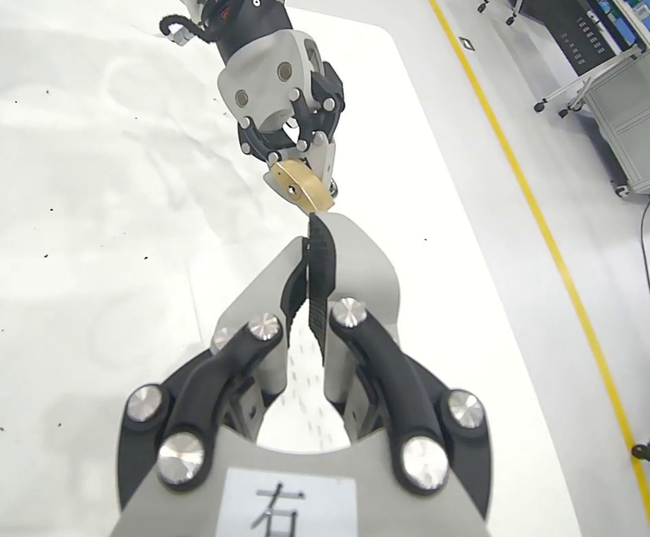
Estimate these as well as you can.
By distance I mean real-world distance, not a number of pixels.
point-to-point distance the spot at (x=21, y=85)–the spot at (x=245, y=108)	289 millimeters
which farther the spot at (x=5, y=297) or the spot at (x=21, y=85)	the spot at (x=21, y=85)
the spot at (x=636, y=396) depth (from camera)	1888 millimeters
